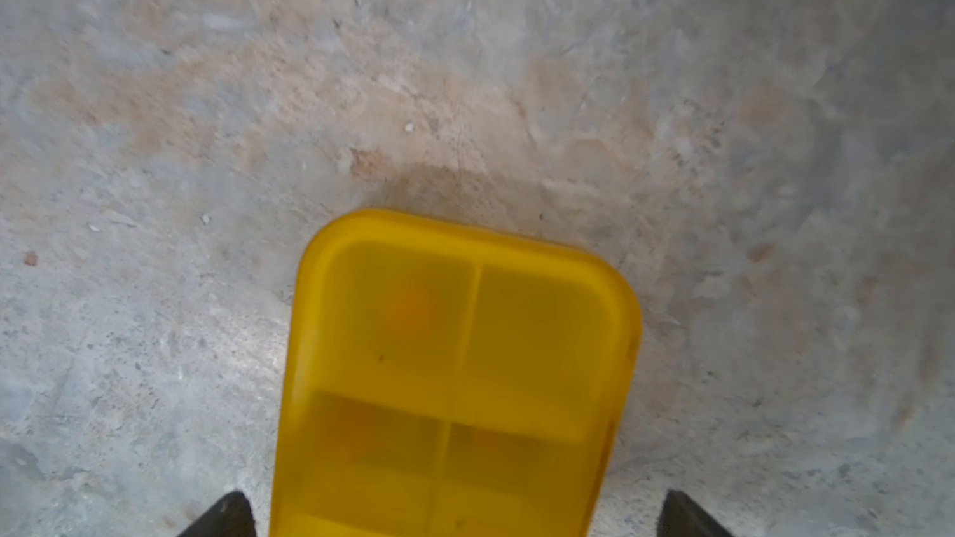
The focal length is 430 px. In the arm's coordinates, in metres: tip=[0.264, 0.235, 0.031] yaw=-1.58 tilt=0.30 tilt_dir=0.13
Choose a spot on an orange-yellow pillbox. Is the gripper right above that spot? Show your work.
Orange-yellow pillbox: at (453, 410)
Going straight down, the gripper lands at: (450, 511)
Gap right in the picture ≈ 0.001 m
Gap up in the picture ≈ 0.022 m
Picture right, in the arm's axes = (cos(yaw), sin(yaw)) = (cos(-1.58), sin(-1.58)) = (-0.009, -1.000)
Picture up, in the arm's axes = (-sin(yaw), cos(yaw)) = (1.000, -0.009)
Move = gap right · picture right + gap up · picture up = 0.001 · (-0.009, -1.000) + 0.022 · (1.000, -0.009) = (0.022, -0.001) m
Target = tip + move = (0.264, 0.235) + (0.022, -0.001) = (0.286, 0.234) m
Length of the move = √(0.022² + (-0.001)²) = 0.022 m
Lined up (within 0.02 m)? 0.022 ≥ 0.02, so no
